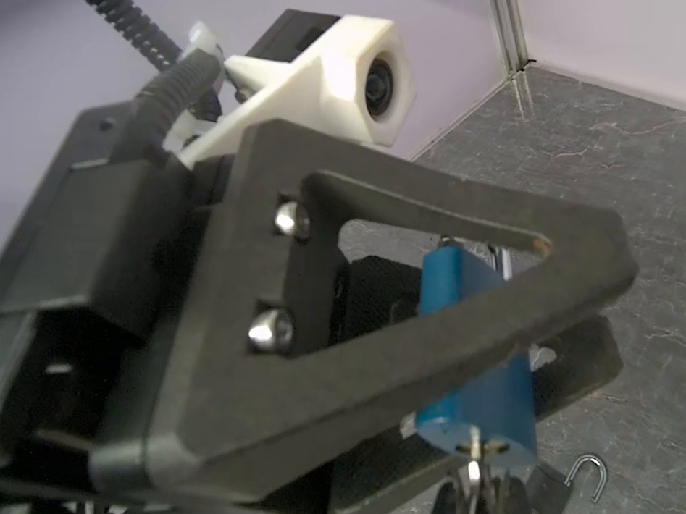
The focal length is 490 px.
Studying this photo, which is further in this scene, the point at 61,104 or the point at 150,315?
the point at 61,104

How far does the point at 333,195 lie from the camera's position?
4.16 inches

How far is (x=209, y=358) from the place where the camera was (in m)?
0.08

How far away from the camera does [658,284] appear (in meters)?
0.42

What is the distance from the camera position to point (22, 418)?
0.08m

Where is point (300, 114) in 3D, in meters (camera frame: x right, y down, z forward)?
(-0.011, -0.041, 0.156)

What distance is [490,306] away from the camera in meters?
0.08

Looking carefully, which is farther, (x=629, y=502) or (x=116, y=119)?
(x=629, y=502)

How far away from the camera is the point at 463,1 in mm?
720

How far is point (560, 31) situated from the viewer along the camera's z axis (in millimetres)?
684

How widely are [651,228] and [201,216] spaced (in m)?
0.50

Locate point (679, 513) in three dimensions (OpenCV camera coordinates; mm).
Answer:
(240, 175, 310)

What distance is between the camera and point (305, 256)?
0.323 ft

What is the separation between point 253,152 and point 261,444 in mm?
53

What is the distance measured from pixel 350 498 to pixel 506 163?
0.57m

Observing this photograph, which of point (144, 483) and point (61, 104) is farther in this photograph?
point (61, 104)

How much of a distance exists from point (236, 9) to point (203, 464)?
0.60 meters
